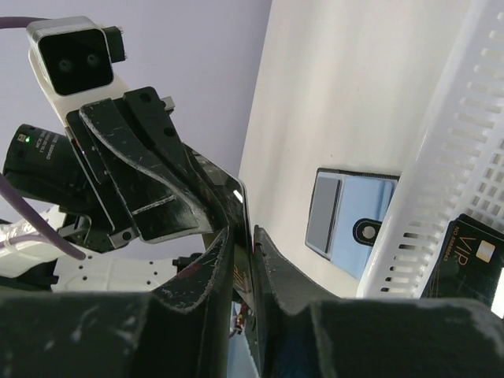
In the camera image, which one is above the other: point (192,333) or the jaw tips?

The jaw tips.

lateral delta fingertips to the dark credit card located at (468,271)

5.4 inches to the right.

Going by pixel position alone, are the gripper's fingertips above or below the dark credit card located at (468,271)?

Above.

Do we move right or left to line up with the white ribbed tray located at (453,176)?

Right.

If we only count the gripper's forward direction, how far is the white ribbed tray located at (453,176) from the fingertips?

About 2.5 inches.

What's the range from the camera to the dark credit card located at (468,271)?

About 7.5 inches.

